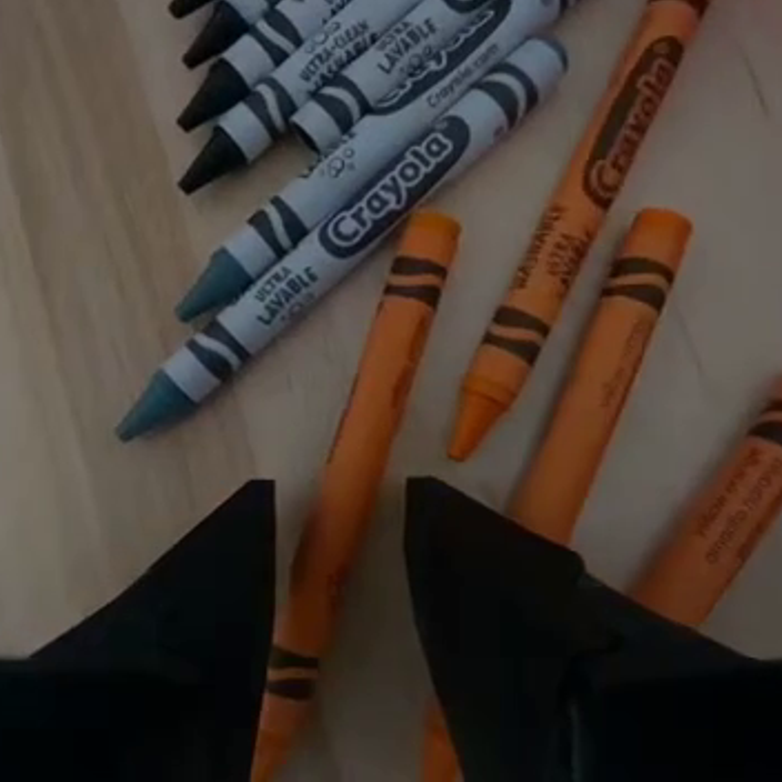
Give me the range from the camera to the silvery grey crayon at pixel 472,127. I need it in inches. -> Roughly 4.2 inches.
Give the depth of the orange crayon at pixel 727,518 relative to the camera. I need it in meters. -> Roughly 0.096 meters.
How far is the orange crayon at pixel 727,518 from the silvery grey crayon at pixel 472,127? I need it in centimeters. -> Roughly 6.5 centimeters.
